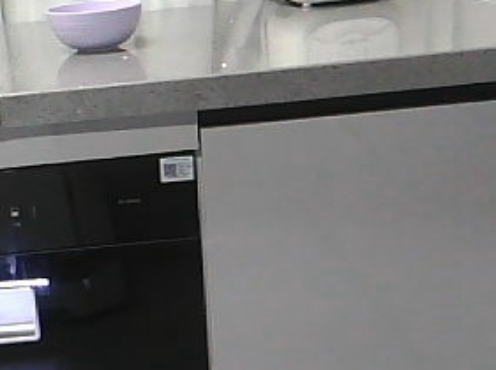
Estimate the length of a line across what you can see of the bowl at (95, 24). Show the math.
True size ~ 11.1 cm
Opposite edges: (53, 29), (135, 21)
Size in pixels = sqrt((135 - 53)**2 + (29 - 21)**2) = 82 px
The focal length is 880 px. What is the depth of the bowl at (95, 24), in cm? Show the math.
Distance from the camera = focal length * true size / size in pixels = 880 * 11.1 / 82 = 119.1 cm
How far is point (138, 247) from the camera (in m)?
1.084
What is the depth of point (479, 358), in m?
1.143
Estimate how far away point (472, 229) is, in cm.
107.3
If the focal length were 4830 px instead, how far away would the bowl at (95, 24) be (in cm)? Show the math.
Distance from the camera = focal length * true size / size in pixels = 4830 * 11.1 / 82 = 653.8 cm
